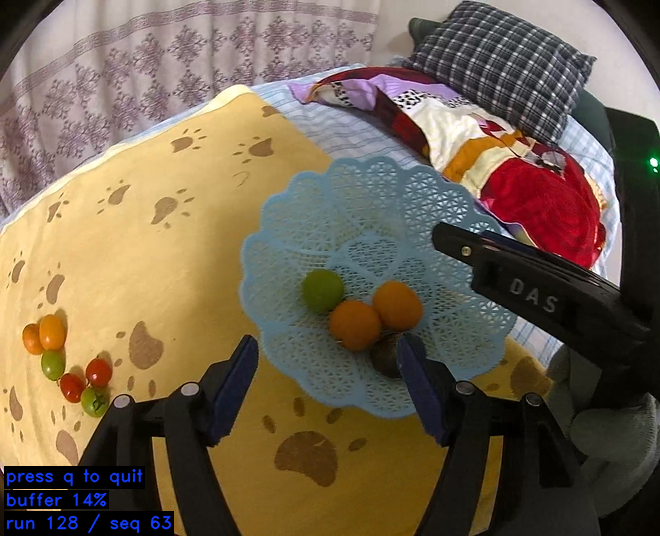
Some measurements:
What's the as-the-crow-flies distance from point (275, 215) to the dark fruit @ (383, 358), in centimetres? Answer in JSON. {"result_cm": 13.8}
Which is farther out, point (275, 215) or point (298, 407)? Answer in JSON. {"result": "point (275, 215)"}
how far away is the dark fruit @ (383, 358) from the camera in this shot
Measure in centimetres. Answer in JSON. {"result_cm": 16.4}
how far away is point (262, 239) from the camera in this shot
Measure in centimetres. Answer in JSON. {"result_cm": 19.0}
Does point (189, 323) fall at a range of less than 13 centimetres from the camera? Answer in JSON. {"result": false}
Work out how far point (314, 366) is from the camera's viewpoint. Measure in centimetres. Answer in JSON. {"result_cm": 15.8}
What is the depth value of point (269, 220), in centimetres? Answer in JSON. {"result_cm": 19.8}
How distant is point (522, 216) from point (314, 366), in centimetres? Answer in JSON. {"result_cm": 30.2}
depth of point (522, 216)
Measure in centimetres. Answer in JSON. {"result_cm": 24.7}
